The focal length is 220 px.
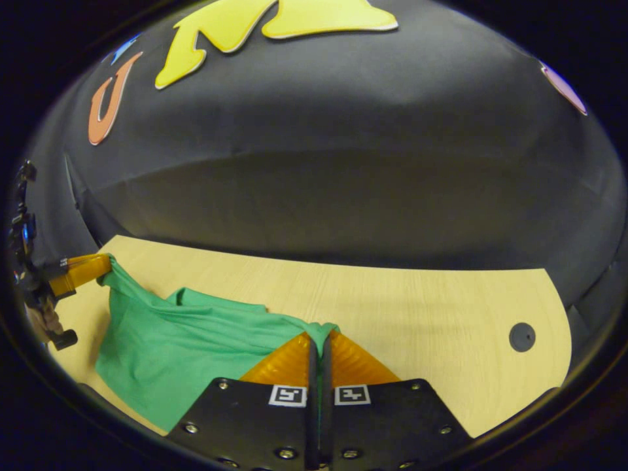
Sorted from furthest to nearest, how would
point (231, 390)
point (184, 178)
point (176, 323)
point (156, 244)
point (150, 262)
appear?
point (156, 244) > point (150, 262) > point (184, 178) > point (176, 323) > point (231, 390)

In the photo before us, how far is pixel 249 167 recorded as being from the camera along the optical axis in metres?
0.23

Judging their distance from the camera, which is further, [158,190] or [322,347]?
[158,190]

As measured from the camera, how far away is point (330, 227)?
0.27 metres

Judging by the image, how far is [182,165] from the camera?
0.25 m

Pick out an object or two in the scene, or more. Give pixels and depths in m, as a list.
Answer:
- shirt (186, 346): 0.179 m

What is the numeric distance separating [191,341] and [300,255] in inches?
8.23

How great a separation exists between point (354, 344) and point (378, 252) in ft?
0.62

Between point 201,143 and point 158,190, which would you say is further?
point 158,190

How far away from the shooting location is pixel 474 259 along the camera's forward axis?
24.7 cm

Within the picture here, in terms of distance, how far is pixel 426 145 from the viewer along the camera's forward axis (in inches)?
6.60

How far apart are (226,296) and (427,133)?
1.064 ft

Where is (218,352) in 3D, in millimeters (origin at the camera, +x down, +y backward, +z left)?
(143, -177, 105)

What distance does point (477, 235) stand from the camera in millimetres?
219

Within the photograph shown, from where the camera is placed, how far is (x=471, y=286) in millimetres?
219

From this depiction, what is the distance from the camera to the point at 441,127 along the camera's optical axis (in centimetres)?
14.9

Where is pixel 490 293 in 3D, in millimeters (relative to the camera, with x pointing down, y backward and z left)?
(88, -200, -243)

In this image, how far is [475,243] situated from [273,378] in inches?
11.62
